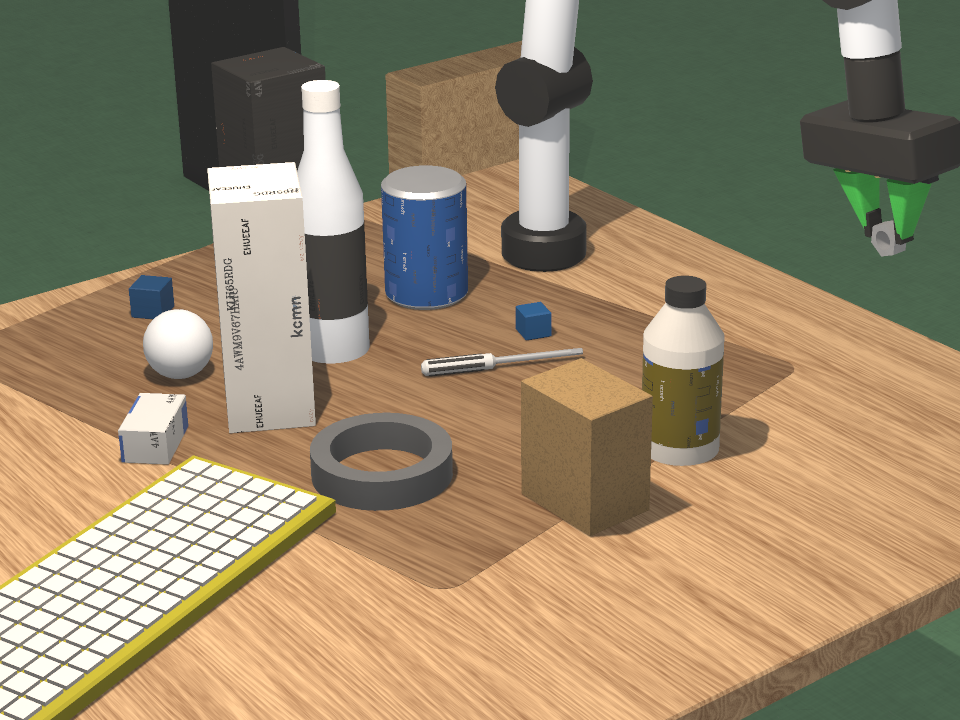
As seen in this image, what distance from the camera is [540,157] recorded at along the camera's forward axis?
1.752 metres

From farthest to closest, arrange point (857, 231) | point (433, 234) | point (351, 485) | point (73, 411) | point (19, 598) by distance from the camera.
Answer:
point (857, 231) > point (433, 234) > point (73, 411) > point (351, 485) > point (19, 598)

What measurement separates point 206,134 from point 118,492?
2472mm

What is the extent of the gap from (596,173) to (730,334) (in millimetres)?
2328

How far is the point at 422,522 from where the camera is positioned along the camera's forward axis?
1397 mm

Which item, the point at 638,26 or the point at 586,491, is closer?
the point at 586,491

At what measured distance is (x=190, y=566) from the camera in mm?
1317

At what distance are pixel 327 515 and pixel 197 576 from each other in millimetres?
126

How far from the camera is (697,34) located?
479.9 cm

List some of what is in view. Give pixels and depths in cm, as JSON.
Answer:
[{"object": "cube", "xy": [151, 296], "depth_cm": 169.6}, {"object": "block", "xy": [533, 321], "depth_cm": 165.2}]

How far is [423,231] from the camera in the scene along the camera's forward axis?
5.510 feet

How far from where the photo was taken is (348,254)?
62.52 inches

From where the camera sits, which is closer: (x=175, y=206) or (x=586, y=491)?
(x=586, y=491)

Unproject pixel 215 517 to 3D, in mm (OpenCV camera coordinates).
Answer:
(-186, 111, 1374)

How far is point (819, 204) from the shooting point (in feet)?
12.474

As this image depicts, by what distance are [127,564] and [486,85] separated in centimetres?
215.1

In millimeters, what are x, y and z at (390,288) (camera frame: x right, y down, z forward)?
(-79, -63, 1722)

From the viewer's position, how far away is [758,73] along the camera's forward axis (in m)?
4.524
